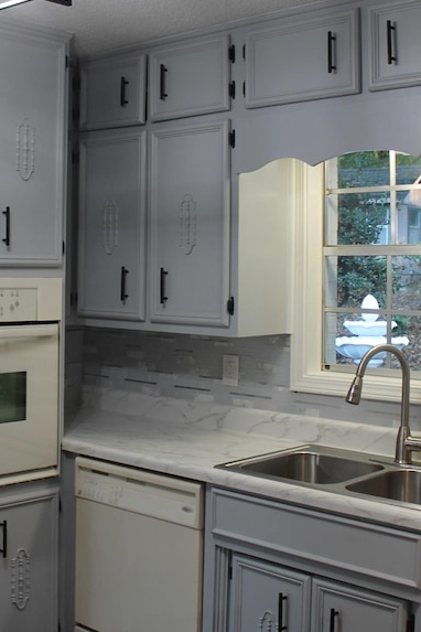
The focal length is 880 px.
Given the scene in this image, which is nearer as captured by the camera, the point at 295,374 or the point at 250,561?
the point at 250,561

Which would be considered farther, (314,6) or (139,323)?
(139,323)

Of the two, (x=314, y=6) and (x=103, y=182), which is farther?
(x=103, y=182)

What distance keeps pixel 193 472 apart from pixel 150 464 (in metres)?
0.20

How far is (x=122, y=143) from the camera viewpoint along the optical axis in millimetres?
3663

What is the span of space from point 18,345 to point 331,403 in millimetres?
1205

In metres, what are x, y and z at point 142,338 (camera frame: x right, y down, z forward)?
(-0.31, 0.10, 4.02)

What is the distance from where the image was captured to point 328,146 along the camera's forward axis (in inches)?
120

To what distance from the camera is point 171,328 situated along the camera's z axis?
3516 millimetres

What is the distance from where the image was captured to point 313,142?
3.09 m

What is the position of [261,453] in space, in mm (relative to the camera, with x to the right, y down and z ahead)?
(182, 493, 3226)

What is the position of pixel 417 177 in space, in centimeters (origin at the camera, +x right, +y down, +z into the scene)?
(76, -51, 328)

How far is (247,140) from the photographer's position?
3.26 m

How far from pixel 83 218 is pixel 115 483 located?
1183 millimetres

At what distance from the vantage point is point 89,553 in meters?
3.40

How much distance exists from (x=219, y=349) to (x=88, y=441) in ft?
2.30

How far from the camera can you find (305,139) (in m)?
3.11

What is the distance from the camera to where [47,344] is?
3.42m

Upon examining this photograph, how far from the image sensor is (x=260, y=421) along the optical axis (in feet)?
11.8

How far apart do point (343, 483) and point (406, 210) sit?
1070 mm

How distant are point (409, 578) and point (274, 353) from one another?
1.24m
